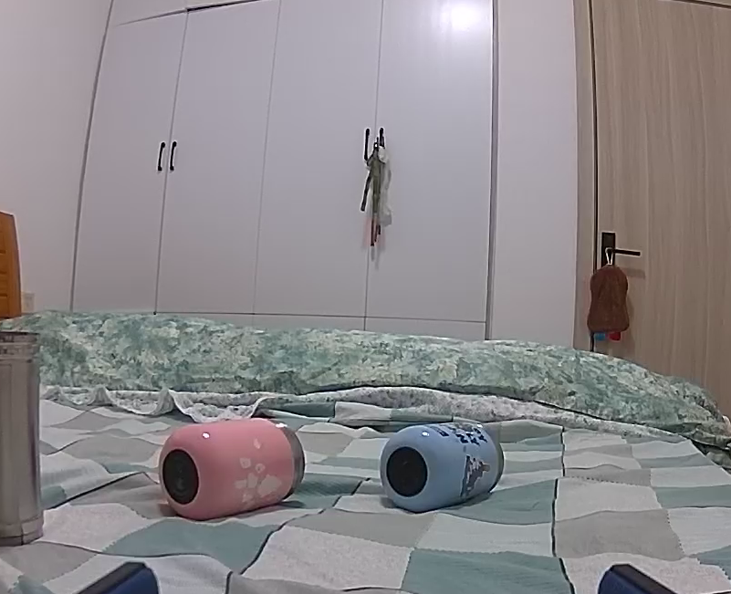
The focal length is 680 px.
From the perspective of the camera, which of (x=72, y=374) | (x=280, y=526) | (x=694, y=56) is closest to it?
(x=280, y=526)

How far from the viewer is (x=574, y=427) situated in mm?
1051

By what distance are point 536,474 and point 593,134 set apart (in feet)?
6.367

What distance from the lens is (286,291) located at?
2547 millimetres

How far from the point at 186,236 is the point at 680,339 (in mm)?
1917

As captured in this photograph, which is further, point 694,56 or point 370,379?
point 694,56

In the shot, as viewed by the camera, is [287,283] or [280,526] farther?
[287,283]

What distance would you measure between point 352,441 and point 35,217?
210.5 cm

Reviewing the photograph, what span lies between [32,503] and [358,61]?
241.8cm

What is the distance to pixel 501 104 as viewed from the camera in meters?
2.443

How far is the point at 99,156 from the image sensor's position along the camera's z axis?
280.7 cm

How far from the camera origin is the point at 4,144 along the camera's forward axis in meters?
2.315

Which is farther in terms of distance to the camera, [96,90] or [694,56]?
[96,90]

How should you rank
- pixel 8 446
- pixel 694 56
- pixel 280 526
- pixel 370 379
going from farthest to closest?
1. pixel 694 56
2. pixel 370 379
3. pixel 280 526
4. pixel 8 446

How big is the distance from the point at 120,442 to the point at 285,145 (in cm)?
194.0

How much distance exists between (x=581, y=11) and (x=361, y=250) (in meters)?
1.292

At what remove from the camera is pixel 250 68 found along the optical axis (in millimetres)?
2679

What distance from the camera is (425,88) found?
8.230 ft

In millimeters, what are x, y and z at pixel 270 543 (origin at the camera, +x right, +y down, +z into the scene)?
(-66, 166, 437)

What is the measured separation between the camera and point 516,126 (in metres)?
2.421

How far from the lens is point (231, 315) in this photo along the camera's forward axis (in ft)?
8.494

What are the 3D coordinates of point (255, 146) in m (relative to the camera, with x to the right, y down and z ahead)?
(-0.431, -0.605, 2.635)

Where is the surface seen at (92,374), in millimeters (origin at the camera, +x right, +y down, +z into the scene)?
(-571, 148, 1335)
